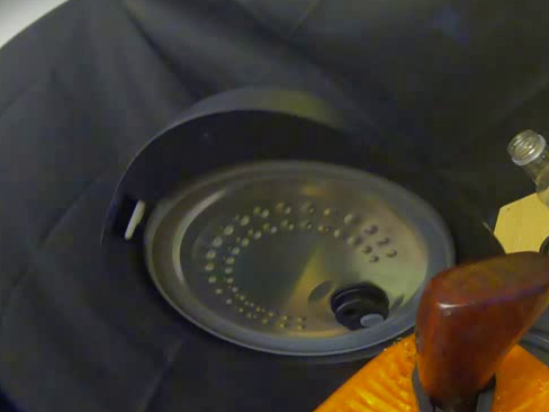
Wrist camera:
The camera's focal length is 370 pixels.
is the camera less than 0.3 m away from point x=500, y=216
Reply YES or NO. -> NO
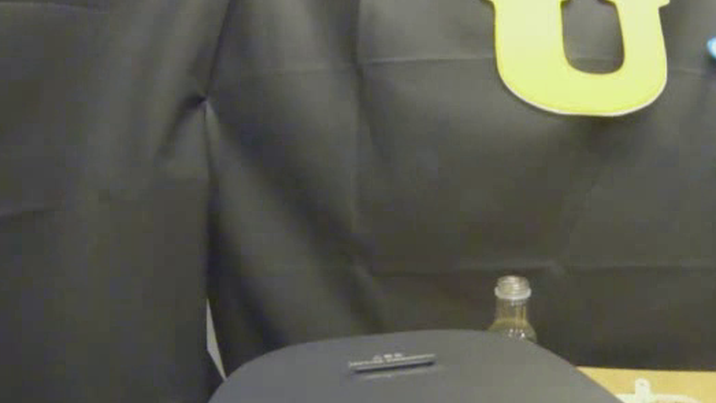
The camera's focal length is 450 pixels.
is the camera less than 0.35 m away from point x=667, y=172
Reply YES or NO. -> NO
